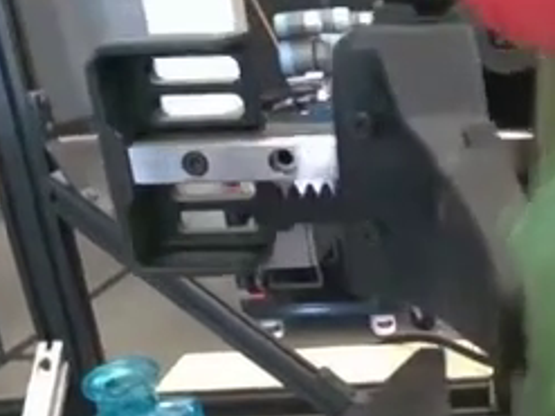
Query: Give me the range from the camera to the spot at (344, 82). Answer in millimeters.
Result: 149 millimeters
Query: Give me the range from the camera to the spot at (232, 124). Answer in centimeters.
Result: 18.1 centimeters
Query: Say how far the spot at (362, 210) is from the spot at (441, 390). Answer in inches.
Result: 2.9 inches
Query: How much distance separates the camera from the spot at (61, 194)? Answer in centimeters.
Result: 57.5 centimeters
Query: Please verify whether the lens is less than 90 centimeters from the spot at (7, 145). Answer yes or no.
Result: Yes
